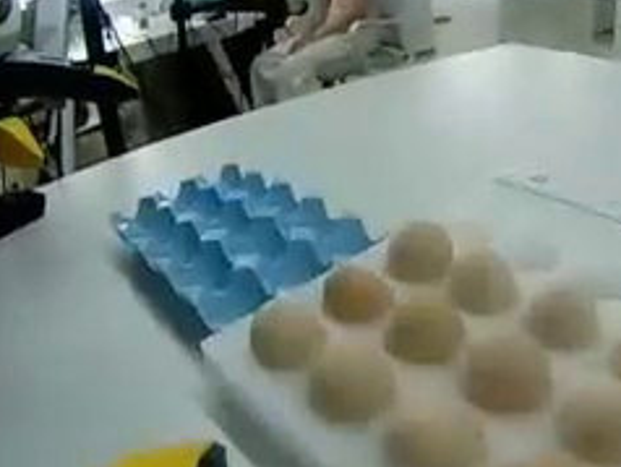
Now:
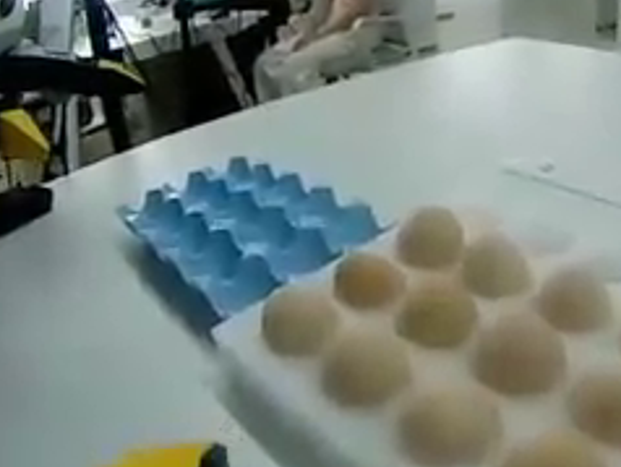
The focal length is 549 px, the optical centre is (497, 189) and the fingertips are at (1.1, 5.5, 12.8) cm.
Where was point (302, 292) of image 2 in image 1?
[290, 307]
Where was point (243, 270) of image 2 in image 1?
[234, 281]
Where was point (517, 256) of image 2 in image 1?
[506, 272]
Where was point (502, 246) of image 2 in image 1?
[491, 262]
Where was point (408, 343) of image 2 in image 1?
[394, 359]
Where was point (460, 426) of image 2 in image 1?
[445, 445]
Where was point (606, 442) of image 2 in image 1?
[592, 463]
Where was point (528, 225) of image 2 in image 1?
[518, 240]
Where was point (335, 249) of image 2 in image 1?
[325, 261]
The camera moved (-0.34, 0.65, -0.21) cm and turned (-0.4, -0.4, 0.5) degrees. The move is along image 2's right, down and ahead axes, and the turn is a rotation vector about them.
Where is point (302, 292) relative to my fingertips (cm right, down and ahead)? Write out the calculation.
In image 1: (290, 307)
Lens distortion: too large to triangulate
Depth ≈ 29.3 cm
Right of the camera ≈ -11.0 cm
Down from the camera ≈ 5.9 cm
From the fingertips = (right, down, depth) - fingertips = (-11.0, 5.9, 29.3) - (1.1, 5.5, 12.8) = (-12.1, 0.4, 16.5) cm
Is that point where the fingertips would close? no
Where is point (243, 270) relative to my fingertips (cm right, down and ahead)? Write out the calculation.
In image 1: (234, 281)
Lens distortion: too large to triangulate
Depth ≈ 32.1 cm
Right of the camera ≈ -16.1 cm
Down from the camera ≈ 5.1 cm
From the fingertips = (right, down, depth) - fingertips = (-16.1, 5.1, 32.1) - (1.1, 5.5, 12.8) = (-17.2, -0.4, 19.3) cm
Is that point where the fingertips would close? no
